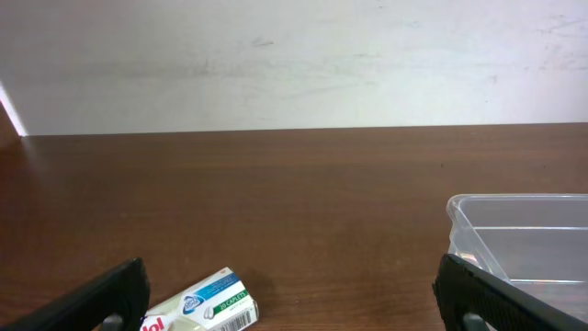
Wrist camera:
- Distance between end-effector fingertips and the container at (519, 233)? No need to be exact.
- 0.26 metres.
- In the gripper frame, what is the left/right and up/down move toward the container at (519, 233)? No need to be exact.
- 0.20 metres to the right, 0.10 metres down.
